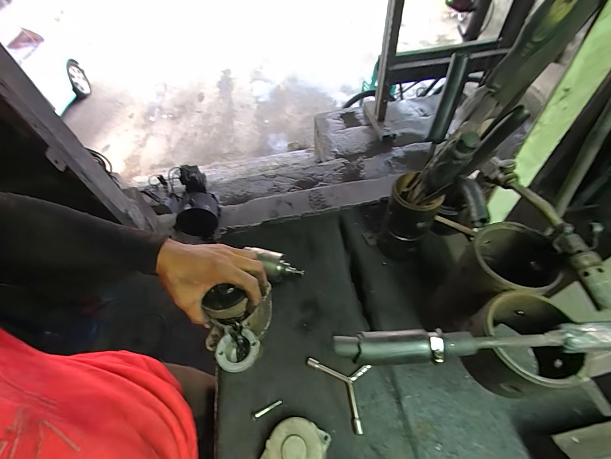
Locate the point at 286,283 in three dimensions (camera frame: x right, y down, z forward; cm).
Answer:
(-3.9, 10.9, 58.9)

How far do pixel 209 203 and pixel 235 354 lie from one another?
133.4 centimetres

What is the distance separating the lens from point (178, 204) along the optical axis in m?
1.628

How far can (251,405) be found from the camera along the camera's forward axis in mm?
465

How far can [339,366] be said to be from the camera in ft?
1.579

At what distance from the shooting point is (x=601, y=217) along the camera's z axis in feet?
4.798

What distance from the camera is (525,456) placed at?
397 mm

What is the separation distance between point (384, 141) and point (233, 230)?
85.47 inches

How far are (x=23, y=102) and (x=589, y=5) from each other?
1.390 meters

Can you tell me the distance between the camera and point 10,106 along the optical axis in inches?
35.68

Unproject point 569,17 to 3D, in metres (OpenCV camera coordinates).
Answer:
(0.261, -0.210, 0.288)

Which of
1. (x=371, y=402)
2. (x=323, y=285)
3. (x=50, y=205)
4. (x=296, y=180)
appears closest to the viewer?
(x=50, y=205)

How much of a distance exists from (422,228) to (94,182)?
4.536 feet

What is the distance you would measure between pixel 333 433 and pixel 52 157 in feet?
4.093

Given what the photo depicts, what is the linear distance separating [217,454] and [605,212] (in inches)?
76.91

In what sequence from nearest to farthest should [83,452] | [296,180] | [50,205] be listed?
[83,452]
[50,205]
[296,180]

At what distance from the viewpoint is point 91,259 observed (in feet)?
1.221

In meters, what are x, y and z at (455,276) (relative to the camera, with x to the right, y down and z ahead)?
(0.199, 0.062, 0.386)

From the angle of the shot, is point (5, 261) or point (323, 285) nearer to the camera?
point (5, 261)

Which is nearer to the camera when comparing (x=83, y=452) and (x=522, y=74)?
(x=83, y=452)

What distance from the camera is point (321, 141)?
2825 mm

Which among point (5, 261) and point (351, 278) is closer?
point (5, 261)

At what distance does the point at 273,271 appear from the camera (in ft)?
1.877
